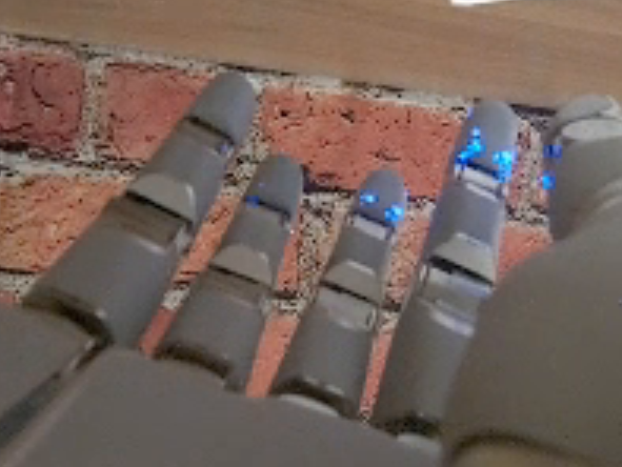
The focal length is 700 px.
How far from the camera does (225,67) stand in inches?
18.17

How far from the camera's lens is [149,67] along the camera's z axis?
0.45 meters

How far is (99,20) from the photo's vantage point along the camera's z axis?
1.270ft

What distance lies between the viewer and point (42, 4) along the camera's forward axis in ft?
1.21

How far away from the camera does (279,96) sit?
0.46 m

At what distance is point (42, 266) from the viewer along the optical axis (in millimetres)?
445

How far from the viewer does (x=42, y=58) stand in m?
0.45

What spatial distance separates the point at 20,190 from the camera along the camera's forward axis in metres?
0.44

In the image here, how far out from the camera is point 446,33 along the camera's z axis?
13.49 inches
